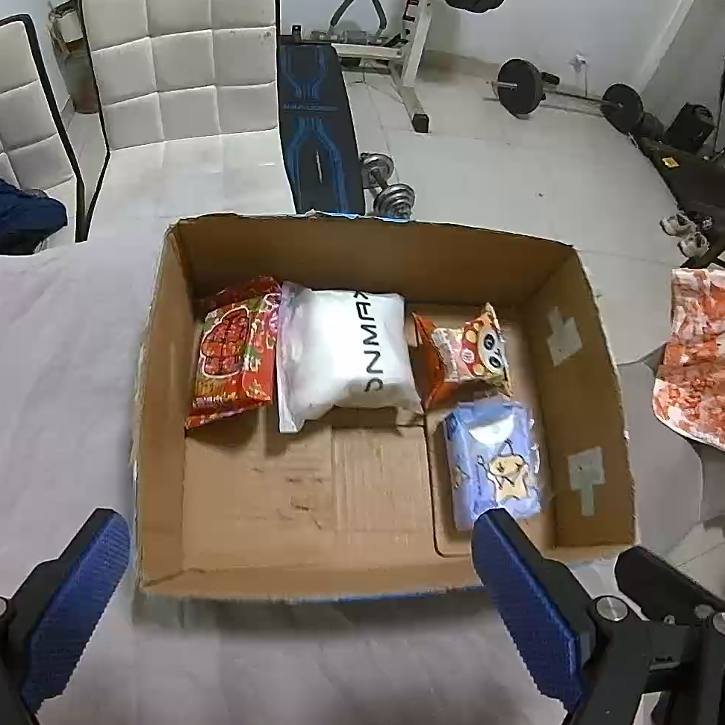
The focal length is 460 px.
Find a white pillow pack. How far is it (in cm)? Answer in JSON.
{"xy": [348, 354], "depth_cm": 32.8}
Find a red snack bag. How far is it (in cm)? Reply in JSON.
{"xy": [232, 354], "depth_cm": 33.8}
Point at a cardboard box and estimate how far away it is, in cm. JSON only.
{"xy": [594, 399], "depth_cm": 30.8}
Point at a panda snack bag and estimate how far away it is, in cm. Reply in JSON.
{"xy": [464, 354], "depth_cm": 34.2}
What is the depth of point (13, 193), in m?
0.755
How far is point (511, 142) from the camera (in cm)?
161.2
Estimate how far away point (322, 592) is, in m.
0.229
